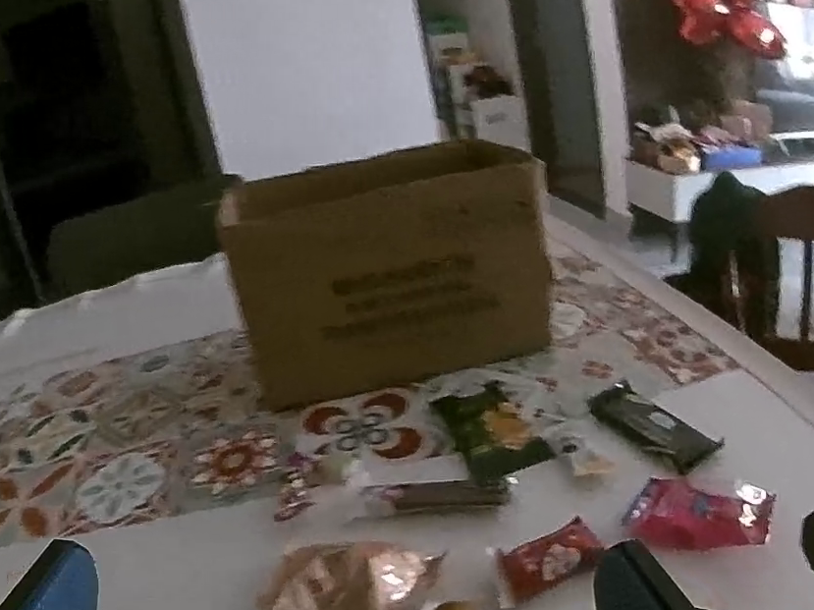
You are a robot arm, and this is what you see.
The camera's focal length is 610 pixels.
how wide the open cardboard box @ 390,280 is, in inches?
Around 8.8 inches across.
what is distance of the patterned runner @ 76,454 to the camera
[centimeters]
It's about 47.1 centimeters away.
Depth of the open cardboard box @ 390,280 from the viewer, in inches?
The depth is 16.4 inches.
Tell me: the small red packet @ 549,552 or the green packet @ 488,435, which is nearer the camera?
Looks like the small red packet.
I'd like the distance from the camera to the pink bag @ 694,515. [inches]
10.1 inches.
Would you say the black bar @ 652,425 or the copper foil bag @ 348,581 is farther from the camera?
I'd go with the black bar.
